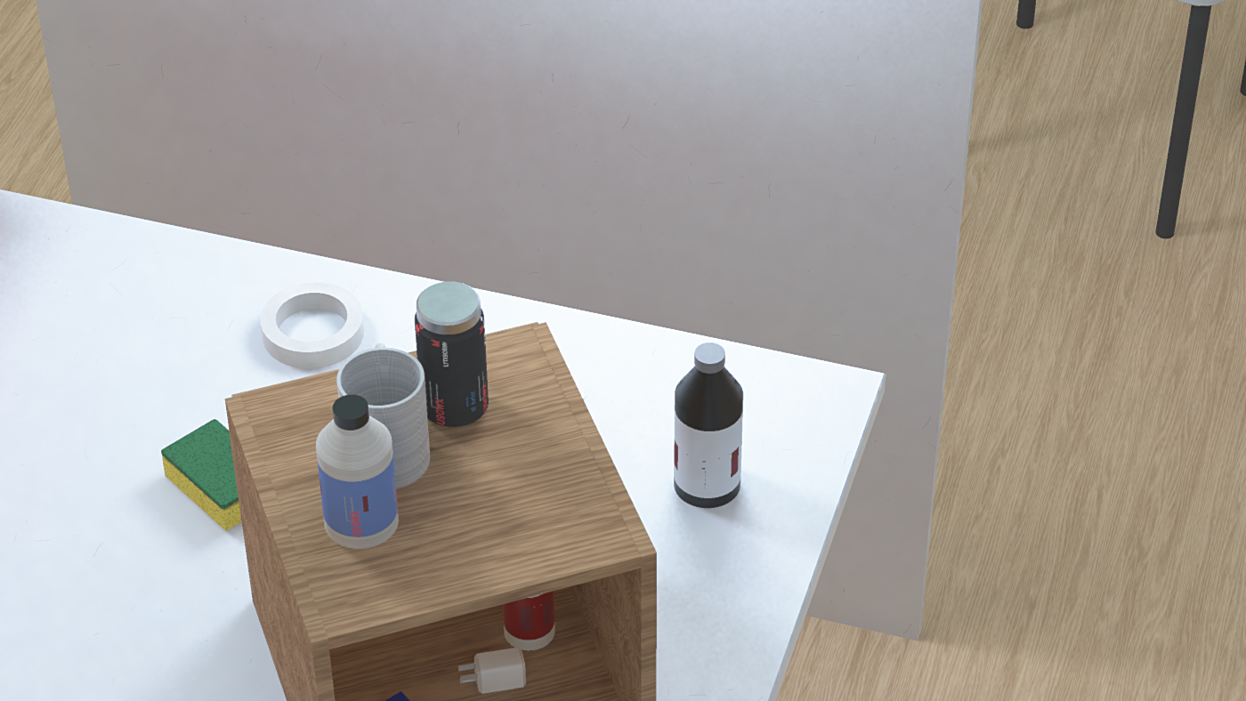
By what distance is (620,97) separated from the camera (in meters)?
3.387

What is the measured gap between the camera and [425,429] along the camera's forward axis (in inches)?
102.09

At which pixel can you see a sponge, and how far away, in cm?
(206, 471), 295.1 cm

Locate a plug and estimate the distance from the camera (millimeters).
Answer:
(497,671), 2752 millimeters

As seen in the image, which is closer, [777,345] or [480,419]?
[480,419]

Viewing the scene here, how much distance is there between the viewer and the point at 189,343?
3.140 meters

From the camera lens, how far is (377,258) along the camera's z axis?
3684mm

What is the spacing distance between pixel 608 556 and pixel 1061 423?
172.3 cm

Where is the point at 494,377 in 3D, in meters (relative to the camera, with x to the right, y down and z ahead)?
(-0.117, 0.025, 2.706)

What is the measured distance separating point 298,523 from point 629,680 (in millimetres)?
351

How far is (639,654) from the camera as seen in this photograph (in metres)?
2.641

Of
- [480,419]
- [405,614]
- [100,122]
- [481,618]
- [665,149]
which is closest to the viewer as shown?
[405,614]

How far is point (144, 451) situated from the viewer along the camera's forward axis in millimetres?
3025

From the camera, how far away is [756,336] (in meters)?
3.578

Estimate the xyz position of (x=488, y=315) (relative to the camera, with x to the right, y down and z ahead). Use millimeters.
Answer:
(-144, -38, 3169)

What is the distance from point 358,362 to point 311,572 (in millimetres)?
190

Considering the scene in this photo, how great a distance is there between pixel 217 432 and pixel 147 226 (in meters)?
0.379

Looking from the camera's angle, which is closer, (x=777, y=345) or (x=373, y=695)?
(x=373, y=695)

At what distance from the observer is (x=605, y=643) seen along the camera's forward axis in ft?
9.084
